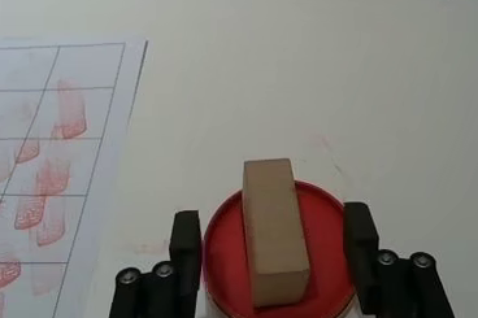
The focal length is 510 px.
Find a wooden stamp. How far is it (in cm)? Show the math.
Pixel: (273, 204)
Opposite edges: (267, 160), (283, 306)
Size in the image = sqrt((283 - 267)^2 + (306 - 160)^2) = 147 px
True size: about 5.4 cm
Depth = focal length * true size / size in the image = 510 * 5.4 / 147 = 18.7 cm
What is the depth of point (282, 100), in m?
0.274
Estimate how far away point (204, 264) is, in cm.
20.5
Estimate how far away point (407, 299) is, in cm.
14.1
